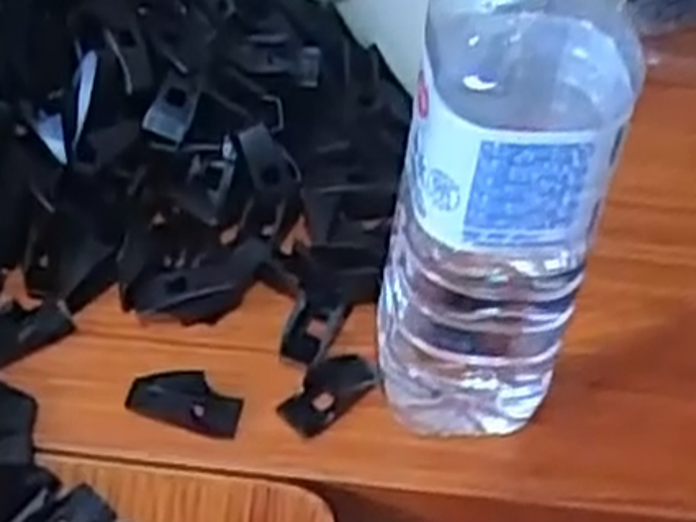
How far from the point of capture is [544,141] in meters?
0.352

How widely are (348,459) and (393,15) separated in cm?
22.5

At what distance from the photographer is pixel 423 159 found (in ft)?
1.232

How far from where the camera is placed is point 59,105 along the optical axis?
501mm

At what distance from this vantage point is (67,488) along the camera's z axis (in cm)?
41.9

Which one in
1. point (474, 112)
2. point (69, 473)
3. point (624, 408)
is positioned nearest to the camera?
point (474, 112)

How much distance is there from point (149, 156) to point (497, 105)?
0.636 feet

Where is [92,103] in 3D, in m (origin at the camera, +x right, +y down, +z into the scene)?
(-0.105, -0.065, 0.492)

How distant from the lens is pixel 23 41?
0.507 m

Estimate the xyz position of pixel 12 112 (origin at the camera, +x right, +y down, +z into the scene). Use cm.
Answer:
(-13.8, -6.1, 48.9)

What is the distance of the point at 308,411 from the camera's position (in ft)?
1.501

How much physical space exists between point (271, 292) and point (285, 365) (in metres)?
0.042

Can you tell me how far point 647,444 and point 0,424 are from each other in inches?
9.43

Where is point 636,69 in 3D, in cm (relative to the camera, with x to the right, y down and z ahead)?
(8.4, -5.6, 35.5)

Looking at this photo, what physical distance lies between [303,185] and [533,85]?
0.494 ft

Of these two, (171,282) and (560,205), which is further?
(171,282)

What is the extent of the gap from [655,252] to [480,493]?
0.146 metres

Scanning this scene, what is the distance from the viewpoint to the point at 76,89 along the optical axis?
1.619ft

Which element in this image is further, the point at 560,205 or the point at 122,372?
the point at 122,372

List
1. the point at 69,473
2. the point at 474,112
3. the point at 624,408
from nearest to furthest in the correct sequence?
the point at 474,112 < the point at 69,473 < the point at 624,408

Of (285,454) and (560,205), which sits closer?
(560,205)

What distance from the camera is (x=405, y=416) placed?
0.453 m

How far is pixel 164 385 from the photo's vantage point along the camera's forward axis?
1.489 feet
